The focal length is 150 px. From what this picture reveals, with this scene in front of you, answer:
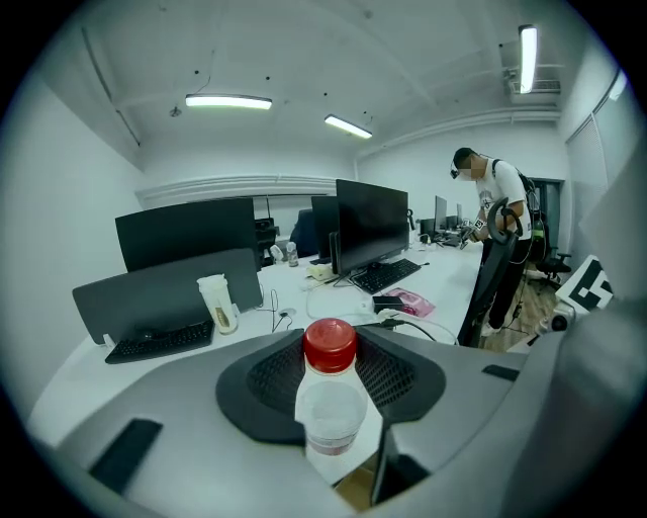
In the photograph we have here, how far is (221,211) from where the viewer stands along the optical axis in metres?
0.559

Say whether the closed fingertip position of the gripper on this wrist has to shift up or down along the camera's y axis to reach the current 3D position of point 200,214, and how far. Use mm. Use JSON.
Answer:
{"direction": "up", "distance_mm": 223}

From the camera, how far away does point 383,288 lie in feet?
2.080

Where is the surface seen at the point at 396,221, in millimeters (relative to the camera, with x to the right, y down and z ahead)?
(405, -203, 813)

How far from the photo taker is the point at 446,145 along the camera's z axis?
2234 millimetres

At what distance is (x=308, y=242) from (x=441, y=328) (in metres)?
1.165

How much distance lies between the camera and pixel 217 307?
1.269ft

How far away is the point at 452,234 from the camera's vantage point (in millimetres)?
1726

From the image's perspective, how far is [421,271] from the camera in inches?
30.74

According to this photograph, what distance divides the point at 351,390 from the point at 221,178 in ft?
10.954

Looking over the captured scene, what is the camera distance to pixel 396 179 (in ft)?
11.092

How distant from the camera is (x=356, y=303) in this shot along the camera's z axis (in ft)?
1.881

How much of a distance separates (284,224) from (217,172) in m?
1.936

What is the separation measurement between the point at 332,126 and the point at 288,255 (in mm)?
3577

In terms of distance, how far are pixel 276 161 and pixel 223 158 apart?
3.613 feet

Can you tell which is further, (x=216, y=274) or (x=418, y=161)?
(x=418, y=161)

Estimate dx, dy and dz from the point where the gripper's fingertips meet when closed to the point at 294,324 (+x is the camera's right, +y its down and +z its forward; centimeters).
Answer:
(-11.2, 17.3, 36.7)

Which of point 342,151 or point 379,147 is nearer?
point 379,147

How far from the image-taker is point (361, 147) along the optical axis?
3.939m

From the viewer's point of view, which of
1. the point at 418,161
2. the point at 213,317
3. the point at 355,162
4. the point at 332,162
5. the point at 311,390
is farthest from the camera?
the point at 355,162

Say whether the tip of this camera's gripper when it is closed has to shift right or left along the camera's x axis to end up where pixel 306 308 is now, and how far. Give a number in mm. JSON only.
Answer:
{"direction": "left", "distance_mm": 82}

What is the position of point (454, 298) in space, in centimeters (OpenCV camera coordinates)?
(50.7, 16.8, 48.4)

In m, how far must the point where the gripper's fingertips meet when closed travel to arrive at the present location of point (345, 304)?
0.490

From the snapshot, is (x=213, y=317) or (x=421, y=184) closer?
(x=213, y=317)

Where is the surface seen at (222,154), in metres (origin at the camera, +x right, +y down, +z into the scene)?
(-1.997, -1.985, 2.291)

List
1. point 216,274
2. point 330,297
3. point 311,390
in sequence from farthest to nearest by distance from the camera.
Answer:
1. point 330,297
2. point 216,274
3. point 311,390

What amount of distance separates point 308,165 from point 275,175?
97.8 cm
